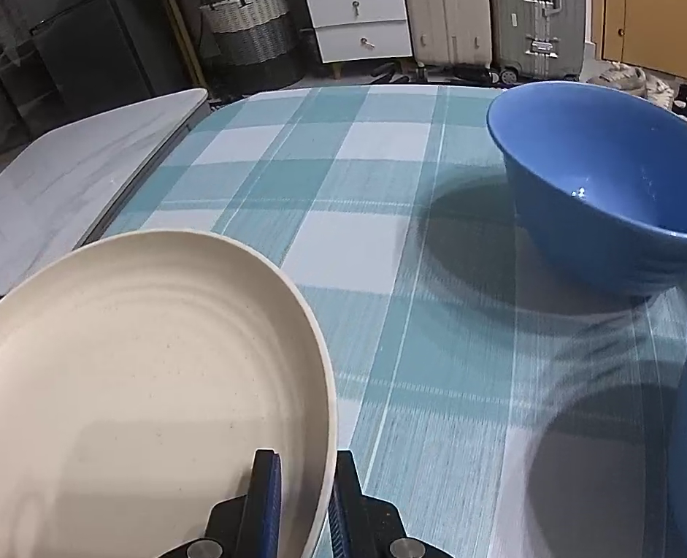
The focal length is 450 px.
The large cream plate near (119, 427) — depth?
(1) 7.7 centimetres
(2) 14.3 centimetres
(2) 14.3 centimetres

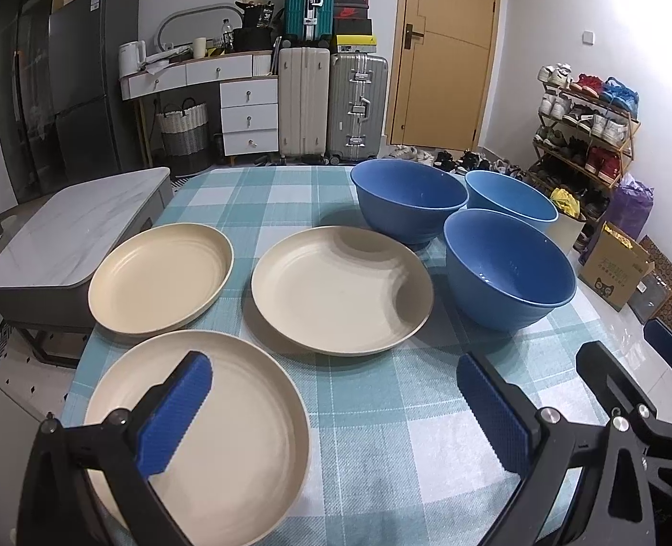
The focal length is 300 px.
The checked tablecloth near (385, 408) — depth?
(1) 47.5 centimetres
(2) 23.1 centimetres
(3) 11.2 centimetres
(4) 5.5 centimetres
(2) 23.1 centimetres

